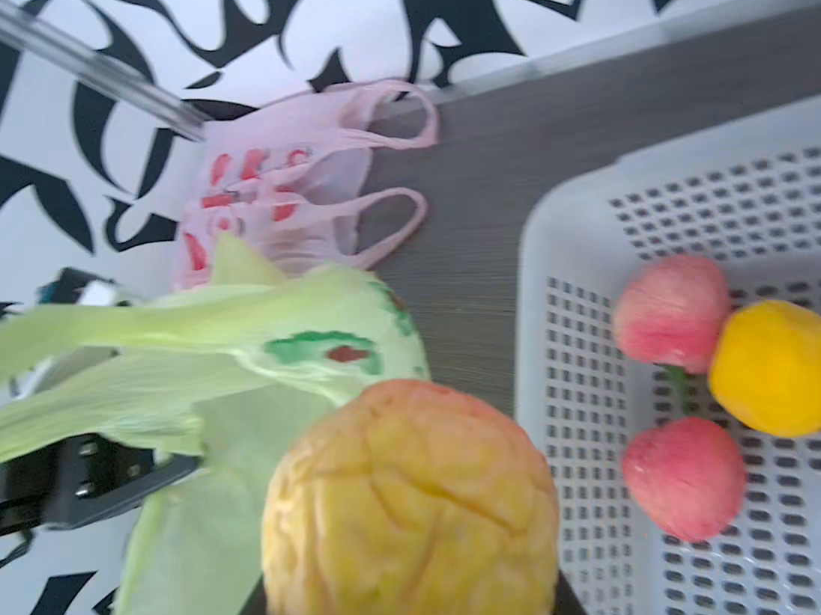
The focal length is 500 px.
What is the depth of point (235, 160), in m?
0.734
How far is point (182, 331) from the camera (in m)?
0.174
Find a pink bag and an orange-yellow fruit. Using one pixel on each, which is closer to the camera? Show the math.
Pink bag: at (283, 170), depth ~ 63.8 cm
Orange-yellow fruit: at (407, 526), depth ~ 7.6 cm
Depths: 7.6 < 63.8
Closer: orange-yellow fruit
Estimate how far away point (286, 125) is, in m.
0.639
